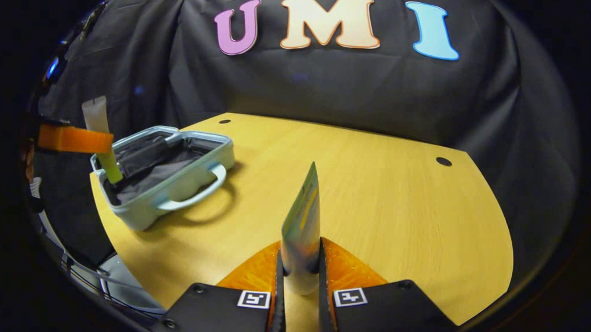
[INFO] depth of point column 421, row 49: 393 mm
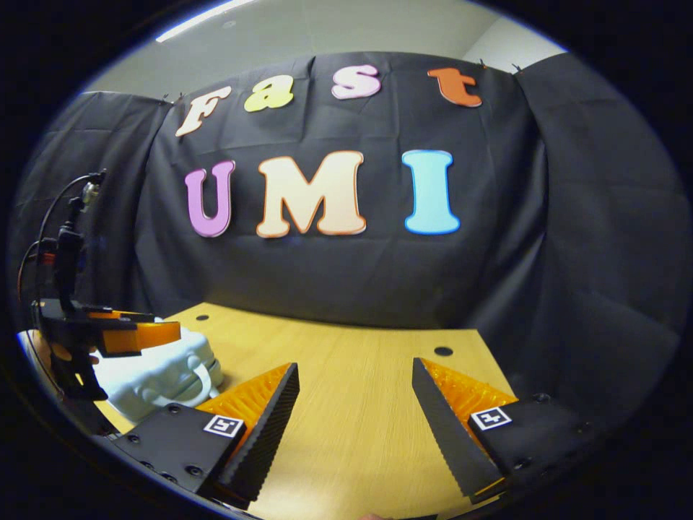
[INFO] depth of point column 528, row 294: 637 mm
